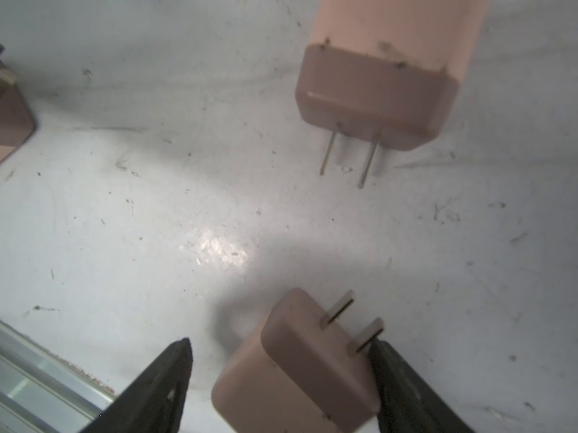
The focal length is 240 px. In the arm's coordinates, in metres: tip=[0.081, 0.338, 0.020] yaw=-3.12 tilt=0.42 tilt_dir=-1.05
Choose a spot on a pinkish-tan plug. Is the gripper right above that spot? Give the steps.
Pinkish-tan plug: at (298, 368)
Where the gripper would land: (282, 354)
Error right in the image ~ 0.008 m
Error up in the image ~ 0.008 m (measured in the arm's xy plane; from this camera angle, the point appears below the landing spot)
Image right, in the arm's axes = (cos(yaw), sin(yaw)) = (cos(-3.12), sin(-3.12)) = (-1.000, -0.022)
Image up, in the arm's axes = (-sin(yaw), cos(yaw)) = (0.022, -1.000)
Move = error right * image right + error up * image up = 0.008 * (-1.000, -0.022) + 0.008 * (0.022, -1.000) = (-0.008, -0.008) m
Goal = tip + move = (0.081, 0.338) + (-0.008, -0.008) = (0.073, 0.330) m
Length of the move = sqrt((-0.008)**2 + (-0.008)**2) = 0.011 m
Lined up (within 0.02 m)? 0.011 < 0.02, so yes
